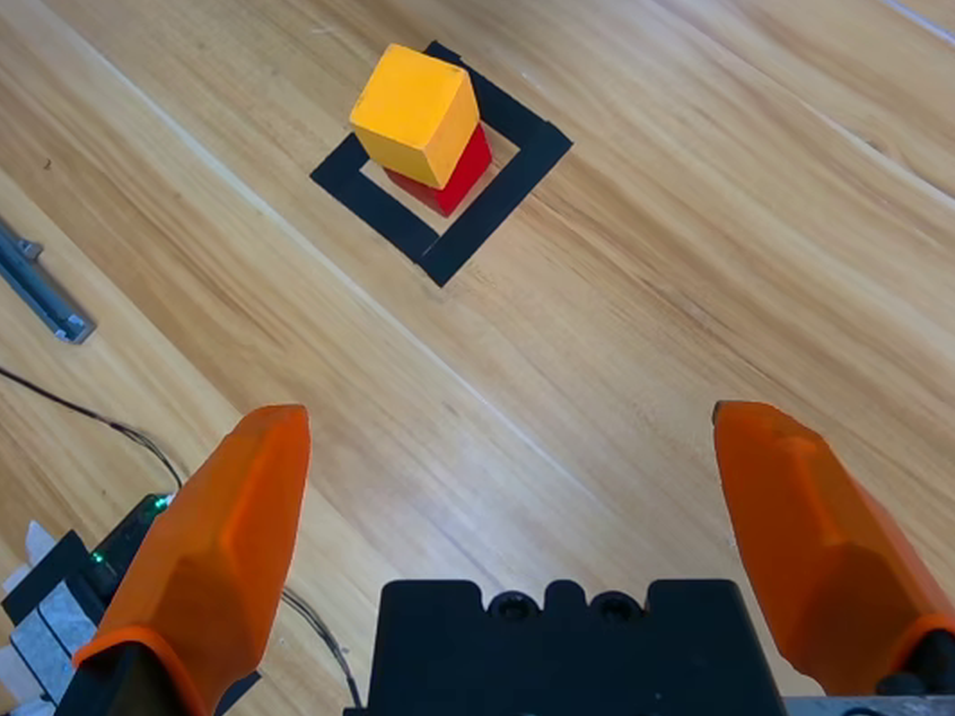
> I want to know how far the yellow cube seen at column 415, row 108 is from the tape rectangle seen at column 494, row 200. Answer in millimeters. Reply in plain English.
I get 80 millimetres.
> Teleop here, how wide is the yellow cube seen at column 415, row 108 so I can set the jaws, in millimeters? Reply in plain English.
Something like 52 millimetres.
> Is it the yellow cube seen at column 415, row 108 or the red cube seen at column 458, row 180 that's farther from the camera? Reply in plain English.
The red cube sits farther back.
